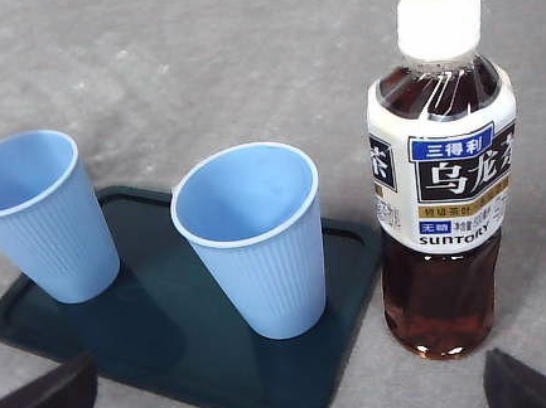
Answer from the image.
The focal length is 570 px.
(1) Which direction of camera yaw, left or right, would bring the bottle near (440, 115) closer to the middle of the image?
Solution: right
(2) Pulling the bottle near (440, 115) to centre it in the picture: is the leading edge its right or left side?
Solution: left
